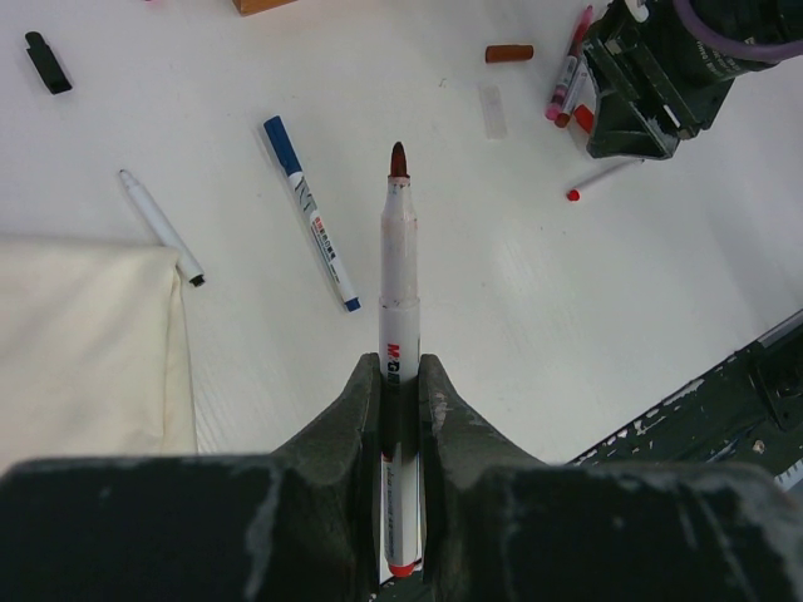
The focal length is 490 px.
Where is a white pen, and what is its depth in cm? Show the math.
Location: (191, 269)
Edges: (123, 170), (200, 284)
Size in pixels = sqrt((200 - 123)**2 + (284 - 170)**2) = 138 px
True size ~ 8.4 cm
Depth = focal length * true size / size in pixels = 490 * 8.4 / 138 = 29.8 cm
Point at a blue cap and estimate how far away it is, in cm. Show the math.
Location: (274, 128)
Edges: (271, 120), (293, 172)
Size in pixels = sqrt((293 - 271)**2 + (172 - 120)**2) = 56 px
True size ~ 3.7 cm
Depth = focal length * true size / size in pixels = 490 * 3.7 / 56 = 32.4 cm
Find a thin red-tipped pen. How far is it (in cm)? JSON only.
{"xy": [403, 169], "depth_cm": 10.0}
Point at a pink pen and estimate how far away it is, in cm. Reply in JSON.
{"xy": [572, 59], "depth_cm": 40.4}
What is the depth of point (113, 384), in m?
0.272
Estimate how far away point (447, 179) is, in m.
0.366
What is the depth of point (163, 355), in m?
0.281
